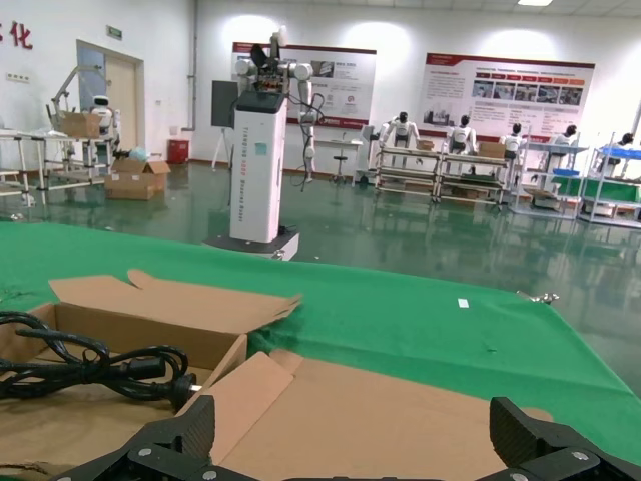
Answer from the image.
Operator: Which is closer to where the photo was taken from, point (619, 355) or point (325, 254)?
Robot: Point (619, 355) sits closer.
Operator: Of point (570, 289) and the lid at pixel (391, 411), which is a longer way from the camera?
Robot: Point (570, 289) is the farther one.
Operator: Point (58, 123) — depth (meters)?
Robot: Approximately 4.73 m.
Operator: Can you measure the lid at pixel (391, 411) to point (541, 130) (meters)?
Robot: My estimate is 7.11 m.
